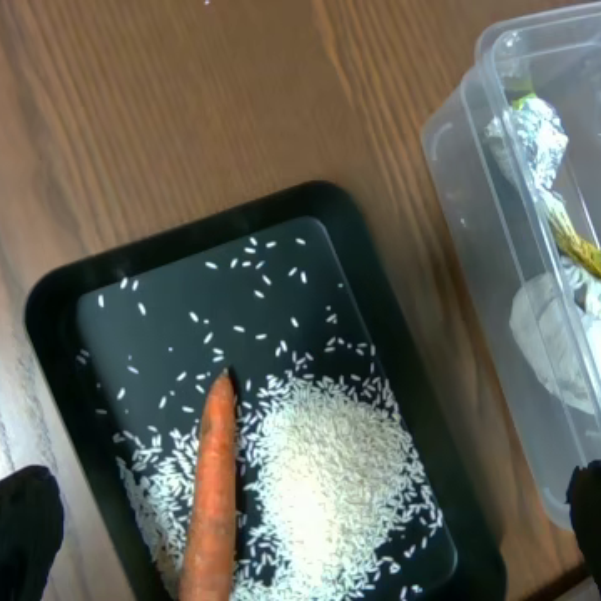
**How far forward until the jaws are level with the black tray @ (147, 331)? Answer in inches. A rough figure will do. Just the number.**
8

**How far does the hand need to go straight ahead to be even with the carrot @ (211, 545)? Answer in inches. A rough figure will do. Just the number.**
5

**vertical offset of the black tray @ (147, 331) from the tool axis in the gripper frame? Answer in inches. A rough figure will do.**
down 3

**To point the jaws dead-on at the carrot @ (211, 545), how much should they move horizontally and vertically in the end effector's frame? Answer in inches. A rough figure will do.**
left 2 and down 7

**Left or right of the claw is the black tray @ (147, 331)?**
left

